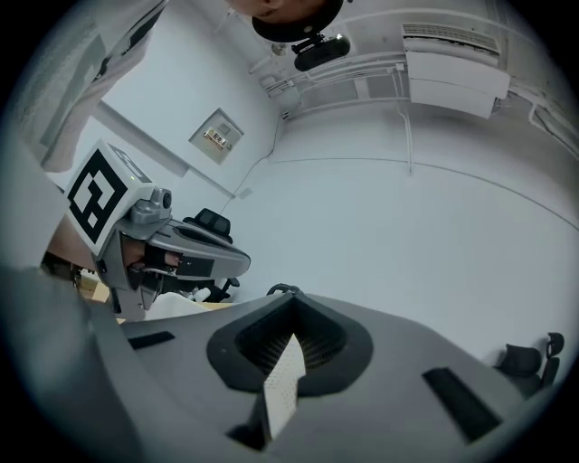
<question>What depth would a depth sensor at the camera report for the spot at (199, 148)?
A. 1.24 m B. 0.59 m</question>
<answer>A</answer>
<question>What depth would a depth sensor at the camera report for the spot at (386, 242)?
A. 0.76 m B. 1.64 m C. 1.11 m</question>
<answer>A</answer>
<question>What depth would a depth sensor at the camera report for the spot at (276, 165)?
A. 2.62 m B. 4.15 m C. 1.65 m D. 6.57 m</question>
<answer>C</answer>
